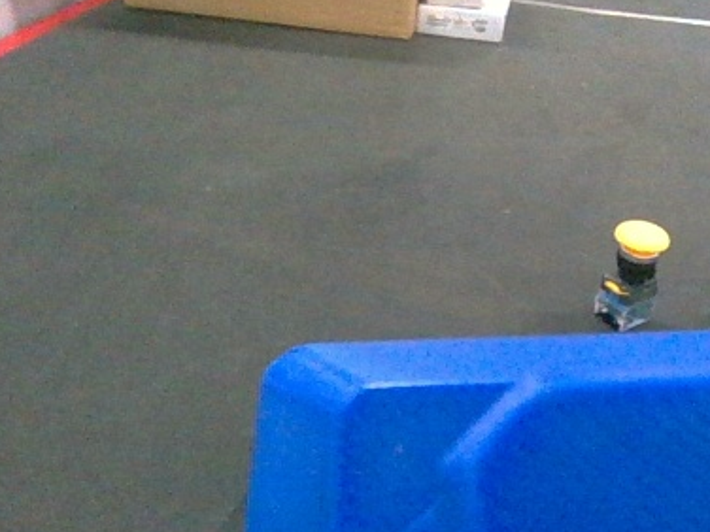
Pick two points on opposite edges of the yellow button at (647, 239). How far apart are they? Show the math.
Real span: about 4.0 cm
Endpoints: (614, 239), (669, 239)
Span in pixels = 669 - 614 = 55 px
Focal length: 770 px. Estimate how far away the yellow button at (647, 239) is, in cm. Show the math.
Distance from the camera = focal length * real span / span in pixels = 770 * 4.0 / 55 = 56.0 cm
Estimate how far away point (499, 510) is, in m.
0.056
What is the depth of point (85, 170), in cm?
73.9
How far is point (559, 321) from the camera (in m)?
0.586
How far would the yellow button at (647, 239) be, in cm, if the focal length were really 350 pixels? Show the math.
Distance from the camera = focal length * real span / span in pixels = 350 * 4.0 / 55 = 25.5 cm
